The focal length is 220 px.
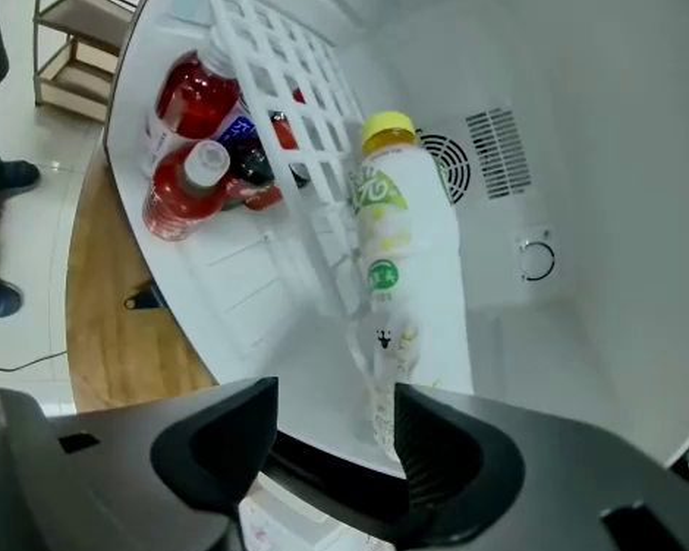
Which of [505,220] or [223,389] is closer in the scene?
[223,389]

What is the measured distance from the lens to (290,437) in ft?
0.645

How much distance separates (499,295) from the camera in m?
0.228

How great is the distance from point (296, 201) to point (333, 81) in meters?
0.146

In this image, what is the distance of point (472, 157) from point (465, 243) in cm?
9.0

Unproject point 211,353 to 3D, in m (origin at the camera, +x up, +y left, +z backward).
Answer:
(-0.098, 0.164, -0.239)

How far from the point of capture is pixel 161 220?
6.38 inches

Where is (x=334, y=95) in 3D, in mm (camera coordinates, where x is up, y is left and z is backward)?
(155, 7, -159)

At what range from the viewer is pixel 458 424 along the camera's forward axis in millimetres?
63

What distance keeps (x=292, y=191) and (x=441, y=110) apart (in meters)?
0.184

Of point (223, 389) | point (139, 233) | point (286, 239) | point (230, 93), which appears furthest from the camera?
point (286, 239)

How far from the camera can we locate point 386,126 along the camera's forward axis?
128mm

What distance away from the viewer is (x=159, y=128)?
0.128 metres

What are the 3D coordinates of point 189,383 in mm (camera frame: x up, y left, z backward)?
(-150, 212, -248)

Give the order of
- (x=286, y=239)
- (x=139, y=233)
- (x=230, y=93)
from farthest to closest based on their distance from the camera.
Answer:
(x=286, y=239)
(x=139, y=233)
(x=230, y=93)

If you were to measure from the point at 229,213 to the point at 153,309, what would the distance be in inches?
6.38

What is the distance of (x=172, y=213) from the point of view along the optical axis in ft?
0.493

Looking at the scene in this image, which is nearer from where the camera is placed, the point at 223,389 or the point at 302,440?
the point at 223,389

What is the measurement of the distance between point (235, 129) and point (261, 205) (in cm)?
13.2

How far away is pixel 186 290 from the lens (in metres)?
0.224

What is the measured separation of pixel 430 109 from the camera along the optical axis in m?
0.180

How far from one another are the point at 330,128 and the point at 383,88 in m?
0.097

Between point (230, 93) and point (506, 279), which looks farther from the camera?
point (506, 279)
